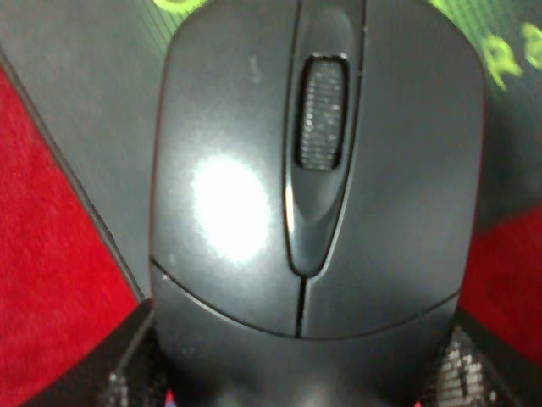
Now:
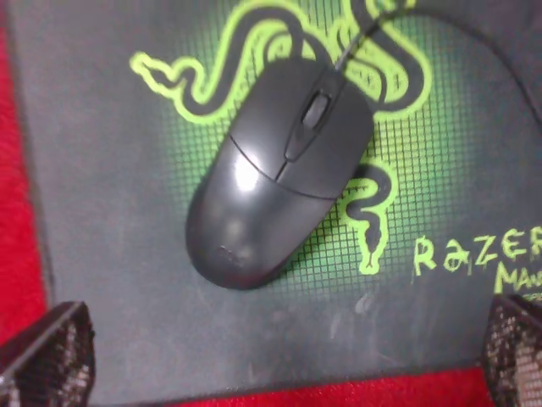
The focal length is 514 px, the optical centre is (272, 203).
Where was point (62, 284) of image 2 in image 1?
[124, 236]
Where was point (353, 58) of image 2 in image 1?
out of view
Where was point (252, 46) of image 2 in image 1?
out of view
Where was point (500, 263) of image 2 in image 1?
out of view
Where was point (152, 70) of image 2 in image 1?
out of view
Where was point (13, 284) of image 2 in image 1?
[80, 252]
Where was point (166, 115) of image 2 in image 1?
[149, 19]
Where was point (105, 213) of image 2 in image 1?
[134, 150]
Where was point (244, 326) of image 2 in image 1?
hidden
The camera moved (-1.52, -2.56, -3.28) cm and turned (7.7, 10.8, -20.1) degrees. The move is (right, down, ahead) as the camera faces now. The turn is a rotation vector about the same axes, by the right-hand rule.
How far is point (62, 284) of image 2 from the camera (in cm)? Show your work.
Match in image 1: (124, 236)
Lens distortion: small
With the camera's turn undone = (124, 236) rotated by (-7.7, -10.8, 20.1) degrees = (-4, 234)
Disparity in x = -4 - 62 = -66 px
Pixels from centre = -4 - 272 = -276 px
Depth = (focal length * move right - pixels from centre * move ahead) / disparity = (514 * (-1.52) - (-276) * (-3.28)) / (-66) = (-781.28 - 905.28) / (-66) = -1686.56 / (-66) = 25.6 cm
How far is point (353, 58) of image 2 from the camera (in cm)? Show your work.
Match in image 1: out of view, so can't triangulate
Estimated depth ≈ 24.7 cm
